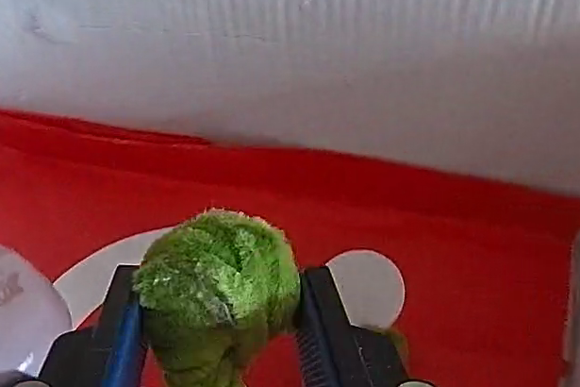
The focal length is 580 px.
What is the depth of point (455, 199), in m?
0.183
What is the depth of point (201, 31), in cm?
16.2
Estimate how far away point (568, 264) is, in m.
0.172
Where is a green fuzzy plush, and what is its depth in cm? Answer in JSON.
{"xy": [219, 299], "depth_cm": 10.4}
